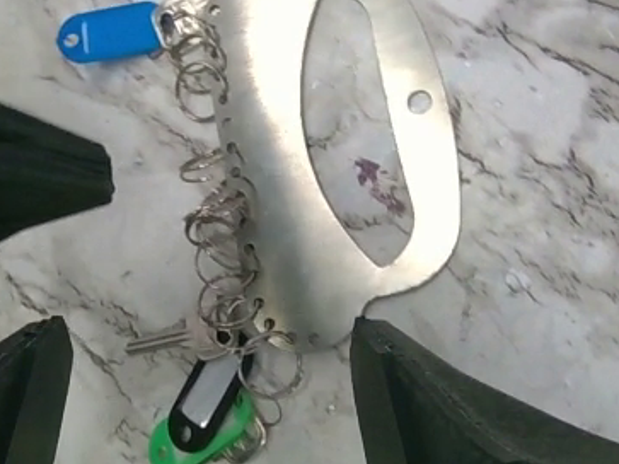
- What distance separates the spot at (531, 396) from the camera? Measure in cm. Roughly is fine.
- It's roughly 21 cm from the lens.
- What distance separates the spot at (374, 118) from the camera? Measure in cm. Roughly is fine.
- It's roughly 24 cm from the lens.
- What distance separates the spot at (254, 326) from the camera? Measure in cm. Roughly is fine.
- It's roughly 24 cm from the lens.
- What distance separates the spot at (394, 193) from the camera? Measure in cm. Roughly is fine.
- It's roughly 23 cm from the lens.
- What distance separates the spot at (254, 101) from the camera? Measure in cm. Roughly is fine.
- It's roughly 26 cm from the lens.
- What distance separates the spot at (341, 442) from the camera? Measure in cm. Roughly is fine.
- It's roughly 23 cm from the lens.
